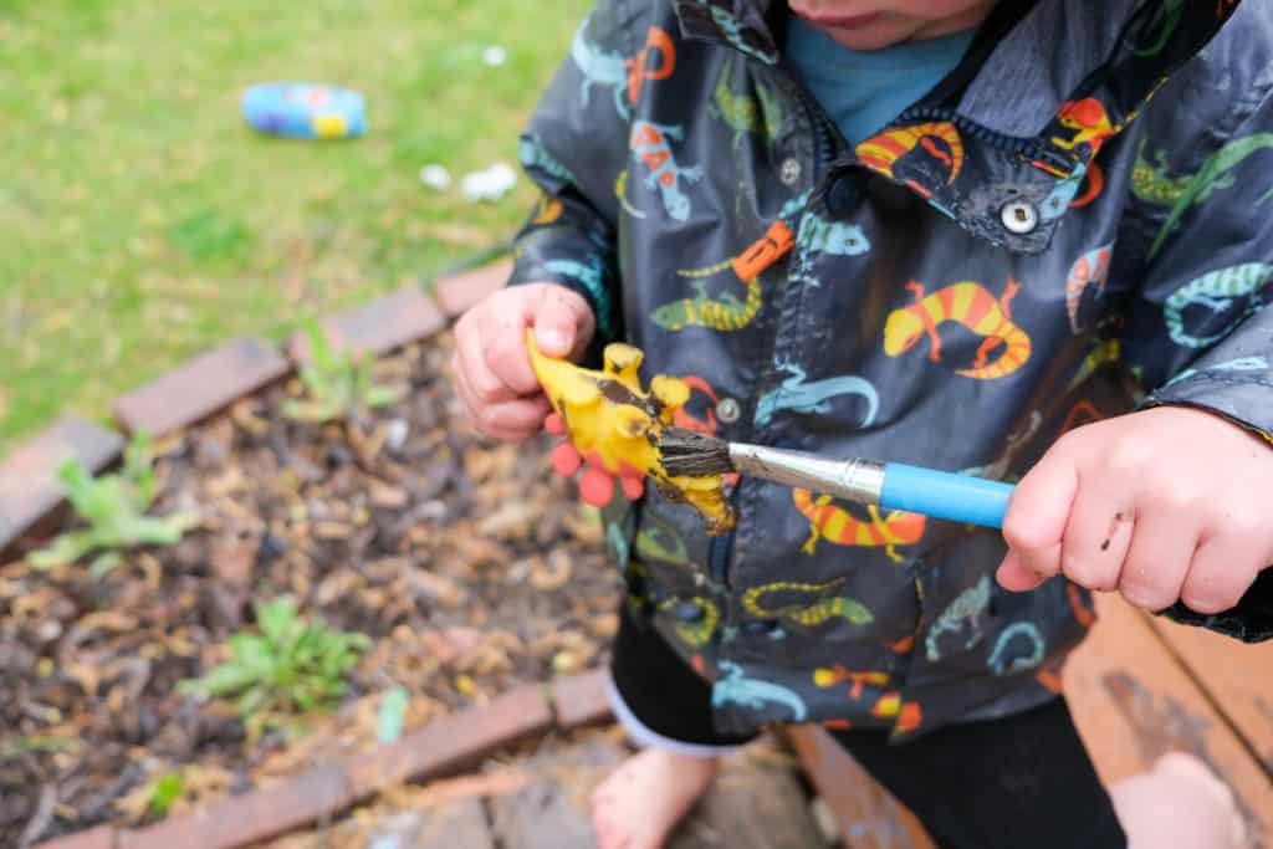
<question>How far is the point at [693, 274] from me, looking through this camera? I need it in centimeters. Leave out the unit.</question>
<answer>78</answer>
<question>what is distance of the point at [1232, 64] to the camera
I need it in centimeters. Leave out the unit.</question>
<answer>69</answer>
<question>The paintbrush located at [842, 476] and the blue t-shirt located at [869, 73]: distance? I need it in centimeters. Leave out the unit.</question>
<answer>19</answer>
